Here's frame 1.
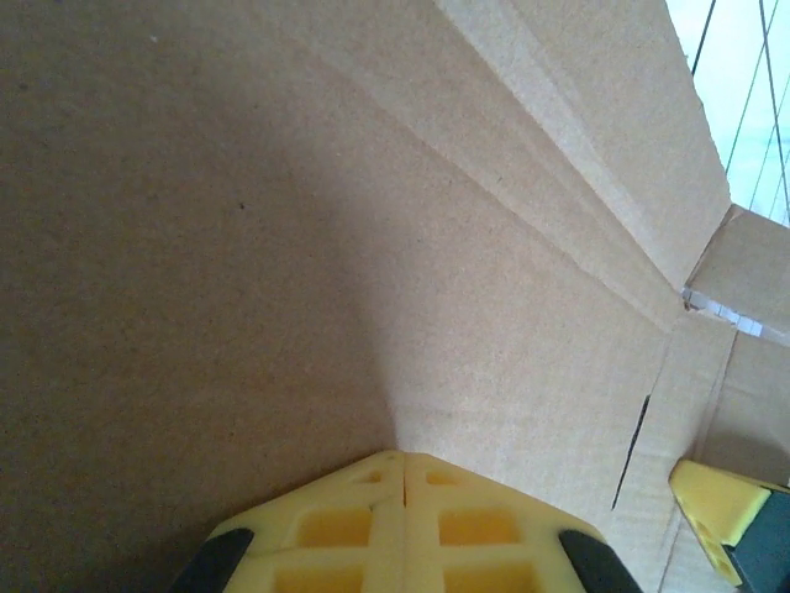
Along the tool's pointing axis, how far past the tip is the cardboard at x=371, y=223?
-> 0.8 centimeters
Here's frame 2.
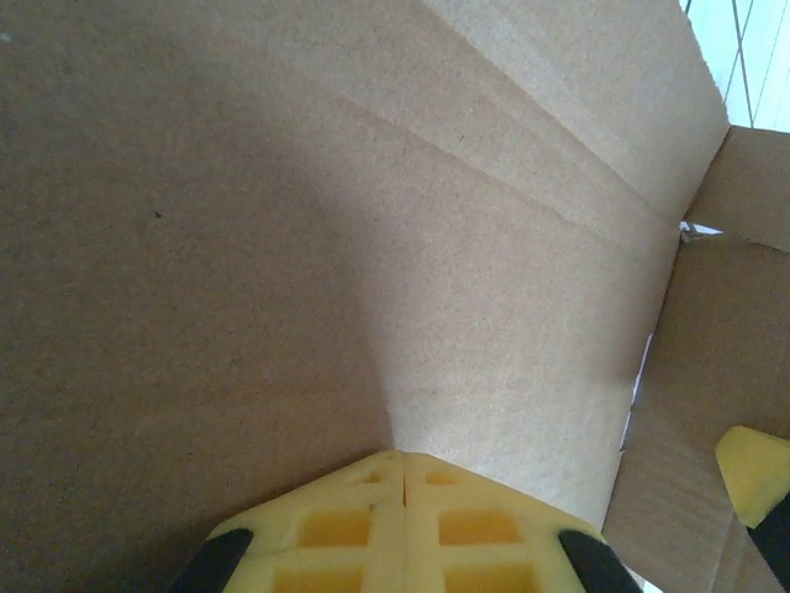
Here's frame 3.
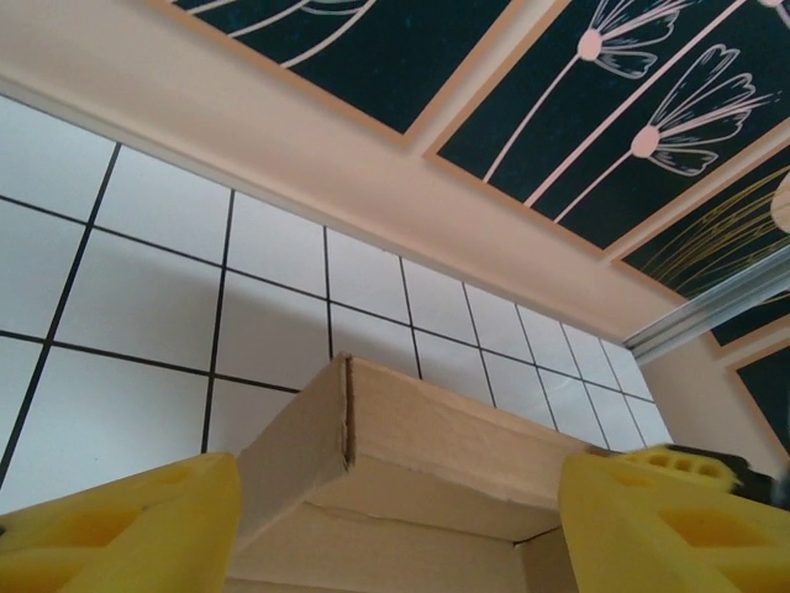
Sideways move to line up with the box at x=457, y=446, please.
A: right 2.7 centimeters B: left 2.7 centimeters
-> A
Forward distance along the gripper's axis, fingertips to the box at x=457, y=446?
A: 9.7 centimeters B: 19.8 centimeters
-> A
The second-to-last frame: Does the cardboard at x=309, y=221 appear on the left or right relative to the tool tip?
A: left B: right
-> A
